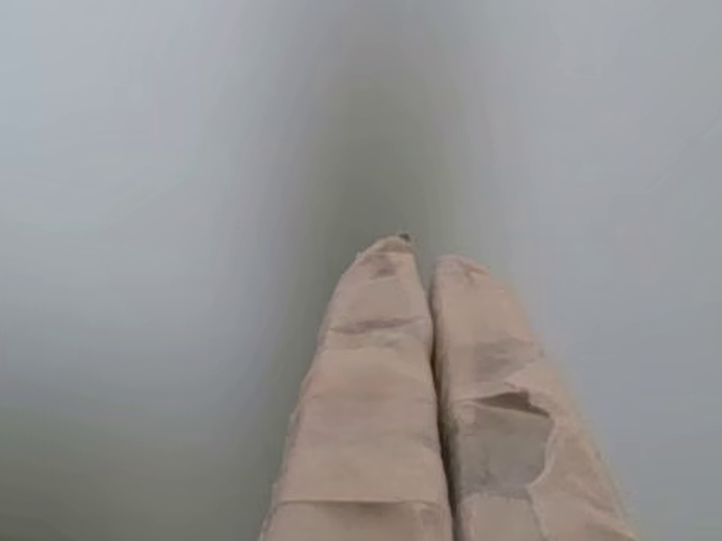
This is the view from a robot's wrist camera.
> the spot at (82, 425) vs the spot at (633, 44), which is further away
spot at (82, 425)
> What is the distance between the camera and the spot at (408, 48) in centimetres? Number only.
61.3
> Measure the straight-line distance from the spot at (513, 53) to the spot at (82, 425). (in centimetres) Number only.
39.2
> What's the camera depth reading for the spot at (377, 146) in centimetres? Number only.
64.5
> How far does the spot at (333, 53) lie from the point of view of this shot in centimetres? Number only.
61.5
